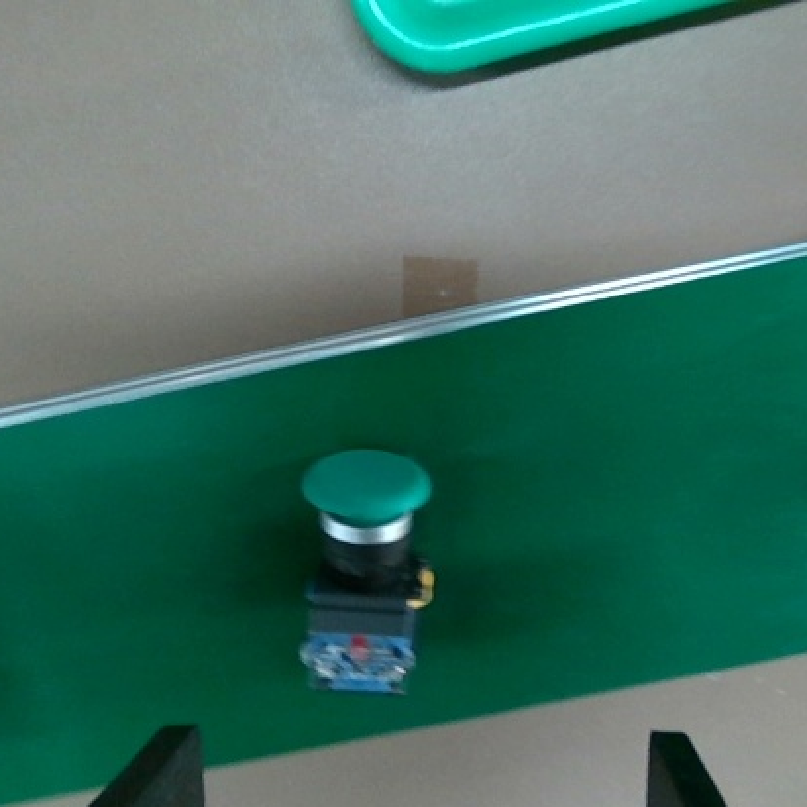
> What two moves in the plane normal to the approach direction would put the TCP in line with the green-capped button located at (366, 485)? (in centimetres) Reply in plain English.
2.5 centimetres to the left and 4.7 centimetres up in the gripper frame.
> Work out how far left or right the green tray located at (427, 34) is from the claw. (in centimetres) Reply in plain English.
About 0.6 centimetres to the left.
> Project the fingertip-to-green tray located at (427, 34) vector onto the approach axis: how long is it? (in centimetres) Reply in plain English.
About 10.3 centimetres.
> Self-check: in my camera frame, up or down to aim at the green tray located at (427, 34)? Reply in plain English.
Move up in the image.
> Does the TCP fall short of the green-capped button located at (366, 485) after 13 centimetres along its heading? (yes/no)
No
